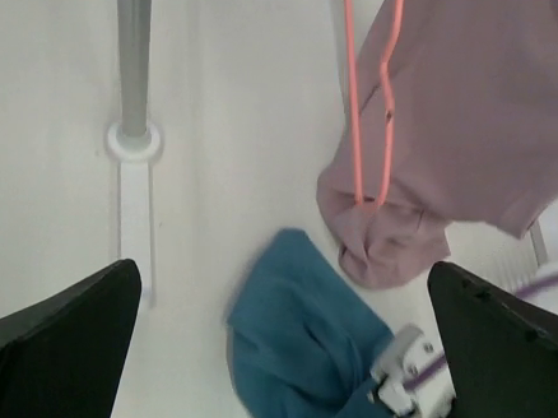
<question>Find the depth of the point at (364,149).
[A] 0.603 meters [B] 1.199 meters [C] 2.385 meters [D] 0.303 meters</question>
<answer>A</answer>
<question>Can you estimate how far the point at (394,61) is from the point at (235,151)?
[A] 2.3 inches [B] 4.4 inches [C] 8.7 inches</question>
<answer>C</answer>
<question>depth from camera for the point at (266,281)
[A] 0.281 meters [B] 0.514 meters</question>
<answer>B</answer>
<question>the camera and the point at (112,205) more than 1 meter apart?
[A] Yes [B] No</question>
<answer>B</answer>
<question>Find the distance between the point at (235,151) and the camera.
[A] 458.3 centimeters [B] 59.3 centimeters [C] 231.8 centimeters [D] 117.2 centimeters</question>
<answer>B</answer>
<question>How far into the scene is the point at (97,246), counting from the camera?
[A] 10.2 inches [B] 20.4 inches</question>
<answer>B</answer>
